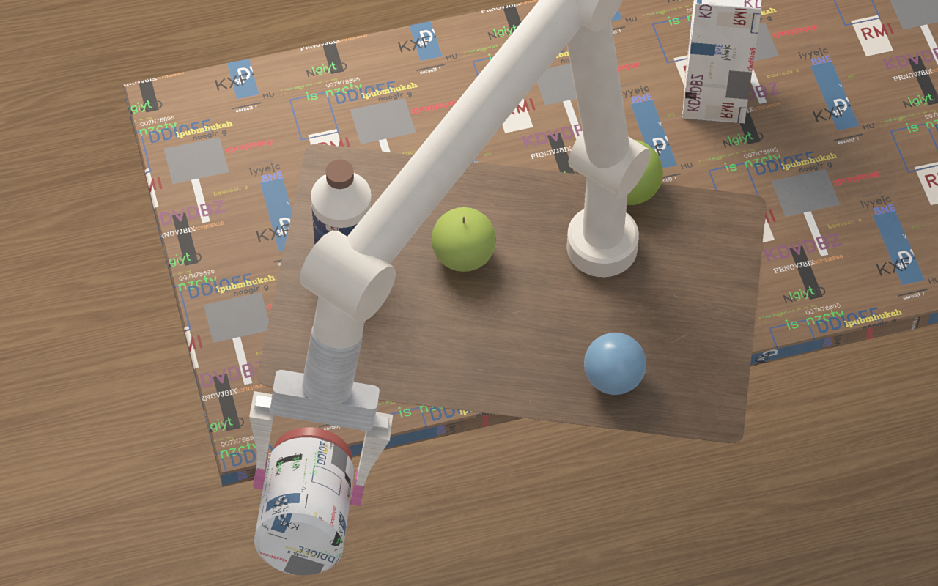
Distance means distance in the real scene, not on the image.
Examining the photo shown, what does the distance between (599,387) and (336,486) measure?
381mm

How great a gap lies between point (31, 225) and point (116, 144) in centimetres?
18.7

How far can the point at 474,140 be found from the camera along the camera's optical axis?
2.568 m

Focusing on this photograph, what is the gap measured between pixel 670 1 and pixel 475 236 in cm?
44.9

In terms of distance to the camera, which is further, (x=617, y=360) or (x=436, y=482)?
(x=436, y=482)

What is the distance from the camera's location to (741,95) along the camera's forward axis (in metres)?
3.163

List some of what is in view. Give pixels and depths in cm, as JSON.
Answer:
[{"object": "box", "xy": [720, 59], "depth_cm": 311.2}, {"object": "ball", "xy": [615, 363], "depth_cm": 295.7}]

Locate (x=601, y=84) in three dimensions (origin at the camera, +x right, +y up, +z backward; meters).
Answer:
(0.131, 0.207, -2.763)

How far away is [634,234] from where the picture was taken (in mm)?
3079

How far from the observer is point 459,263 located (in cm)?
305.4

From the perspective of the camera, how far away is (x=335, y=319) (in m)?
2.553

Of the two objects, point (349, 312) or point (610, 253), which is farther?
point (610, 253)

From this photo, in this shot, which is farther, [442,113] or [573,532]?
[573,532]

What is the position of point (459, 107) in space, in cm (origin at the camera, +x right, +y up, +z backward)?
(-0.8, 17.2, -257.6)

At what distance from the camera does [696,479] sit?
387.9cm

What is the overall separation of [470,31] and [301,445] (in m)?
0.723

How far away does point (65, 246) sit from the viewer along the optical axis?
13.401 feet

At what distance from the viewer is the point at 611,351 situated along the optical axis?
2.960m
